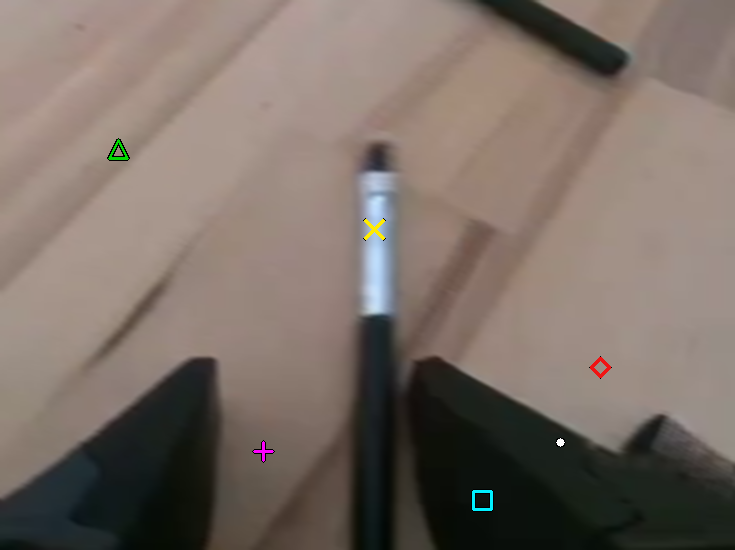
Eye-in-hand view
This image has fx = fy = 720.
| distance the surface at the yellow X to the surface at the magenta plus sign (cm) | 4 |
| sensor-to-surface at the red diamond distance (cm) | 12 |
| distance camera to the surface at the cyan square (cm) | 8 |
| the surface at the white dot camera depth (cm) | 8 |
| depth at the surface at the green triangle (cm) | 13 |
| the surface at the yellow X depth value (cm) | 13 |
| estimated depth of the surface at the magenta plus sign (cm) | 11 |
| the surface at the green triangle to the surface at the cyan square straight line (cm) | 9 |
